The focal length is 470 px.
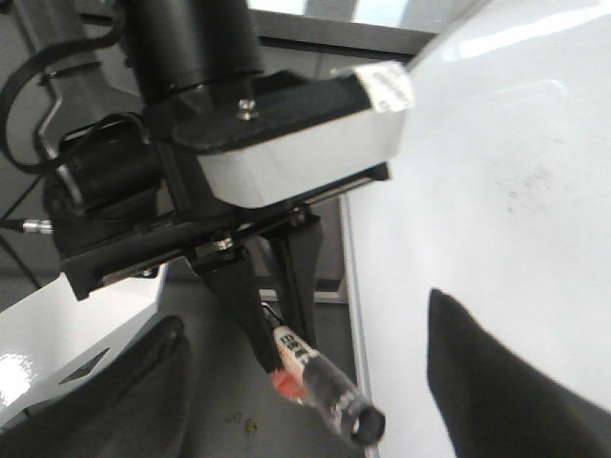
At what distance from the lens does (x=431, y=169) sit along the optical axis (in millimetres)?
591

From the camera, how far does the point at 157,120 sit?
0.637 feet

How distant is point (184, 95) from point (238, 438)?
1064 millimetres

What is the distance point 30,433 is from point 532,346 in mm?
411

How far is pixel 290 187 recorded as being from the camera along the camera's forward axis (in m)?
0.148

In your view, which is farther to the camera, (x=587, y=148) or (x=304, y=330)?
(x=587, y=148)

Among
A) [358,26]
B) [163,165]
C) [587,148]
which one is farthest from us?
[358,26]

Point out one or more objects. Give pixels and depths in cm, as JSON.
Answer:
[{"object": "white box", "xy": [57, 347], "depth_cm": 45.2}]

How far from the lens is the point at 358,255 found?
0.642m

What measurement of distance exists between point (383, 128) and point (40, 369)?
0.438 metres

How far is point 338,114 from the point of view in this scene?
5.71 inches

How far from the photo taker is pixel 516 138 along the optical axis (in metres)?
0.500

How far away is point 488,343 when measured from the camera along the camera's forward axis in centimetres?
9.2

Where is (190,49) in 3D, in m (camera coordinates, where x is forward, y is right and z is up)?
(0.187, -0.044, 0.067)

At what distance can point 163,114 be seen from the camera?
0.192m

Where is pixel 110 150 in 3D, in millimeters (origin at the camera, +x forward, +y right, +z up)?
(372, -151, 53)

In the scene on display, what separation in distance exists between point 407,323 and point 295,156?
416 millimetres

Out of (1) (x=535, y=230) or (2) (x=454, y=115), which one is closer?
(1) (x=535, y=230)
